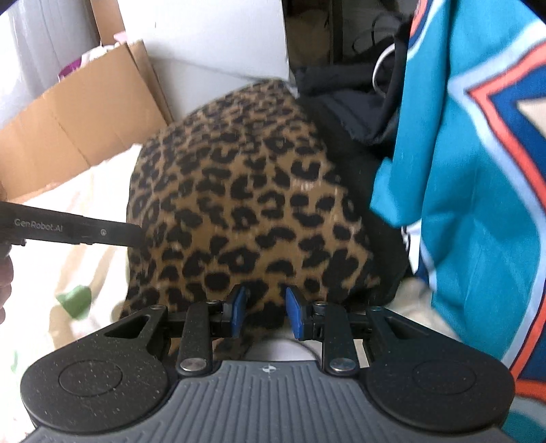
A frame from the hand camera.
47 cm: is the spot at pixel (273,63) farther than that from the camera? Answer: Nope.
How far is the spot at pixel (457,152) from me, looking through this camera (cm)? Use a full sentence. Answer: From where the picture was taken, the spot at pixel (457,152) is about 10.1 cm away.
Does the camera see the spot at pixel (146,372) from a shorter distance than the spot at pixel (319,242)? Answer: Yep.
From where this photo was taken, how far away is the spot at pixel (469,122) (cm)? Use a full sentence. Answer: Judging by eye, the spot at pixel (469,122) is 8.7 cm from the camera.
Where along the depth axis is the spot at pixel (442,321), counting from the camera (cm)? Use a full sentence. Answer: The camera is separated from the spot at pixel (442,321) by 15.6 cm.
